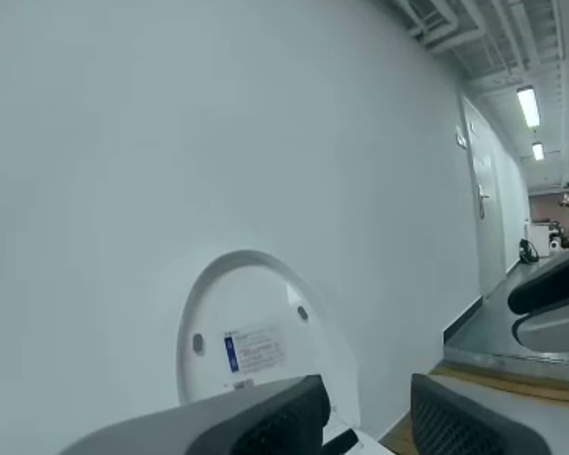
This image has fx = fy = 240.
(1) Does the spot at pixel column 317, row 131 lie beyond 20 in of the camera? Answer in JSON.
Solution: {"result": true}
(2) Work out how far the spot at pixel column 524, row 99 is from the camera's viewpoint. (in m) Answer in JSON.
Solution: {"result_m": 1.774}
